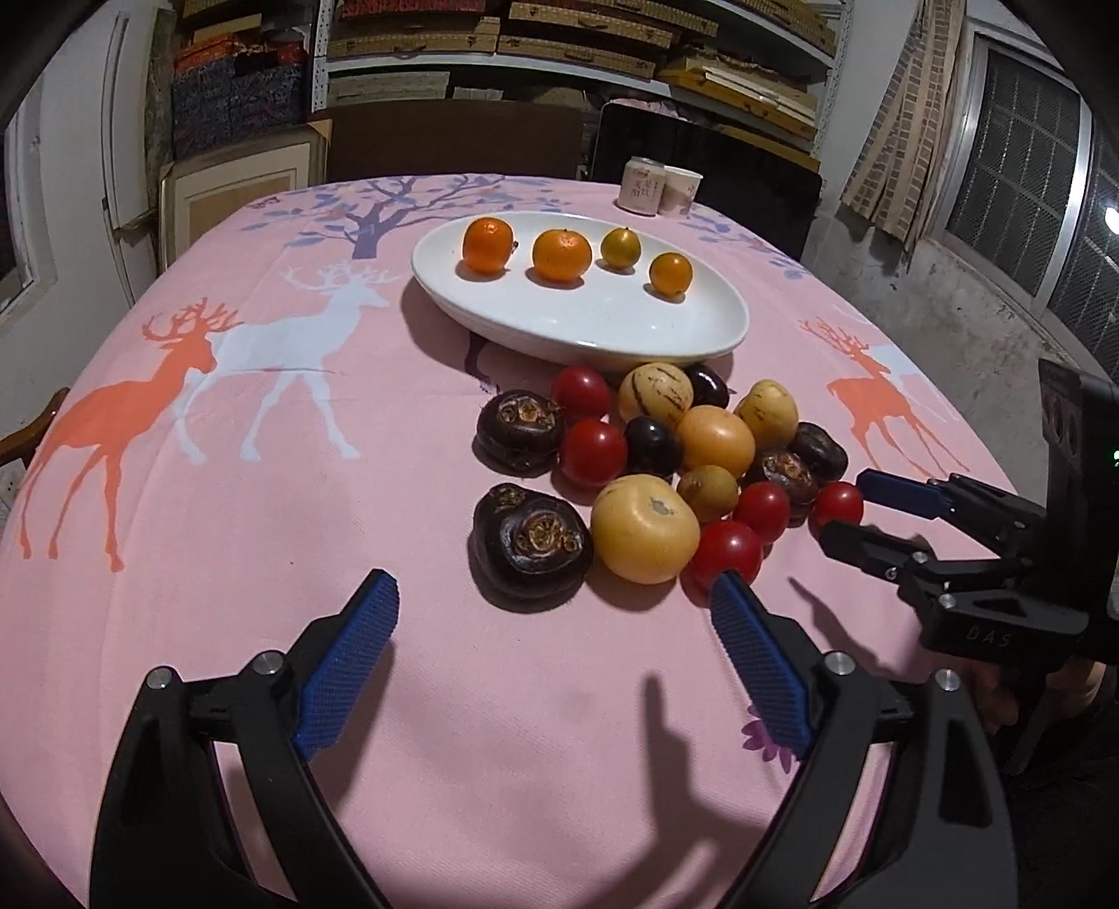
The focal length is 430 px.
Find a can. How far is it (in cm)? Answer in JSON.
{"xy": [640, 184], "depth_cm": 54.8}
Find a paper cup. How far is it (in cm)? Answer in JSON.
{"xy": [680, 189], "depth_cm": 56.8}
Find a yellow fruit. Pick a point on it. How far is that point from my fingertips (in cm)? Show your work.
Where the fingertips would meet: at (552, 572), depth: about 13.1 cm
Yellow fruit: at (643, 528), depth: about 15.0 cm
Ahead = object depth - fingertip depth = 15.0 - 13.1 = 1.9 cm
Right of the fingertips: about 3.2 cm
Down from the fingertips: about -1.1 cm
Distance = sqrt(ahead^2 + right^2 + down^2) = sqrt(1.9^2 + 3.2^2 + (-1.1)^2) = 3.9 cm
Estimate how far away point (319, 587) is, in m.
0.139
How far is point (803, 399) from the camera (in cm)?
29.0
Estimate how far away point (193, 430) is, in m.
0.171
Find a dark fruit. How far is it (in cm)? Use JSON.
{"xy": [530, 542], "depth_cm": 14.9}
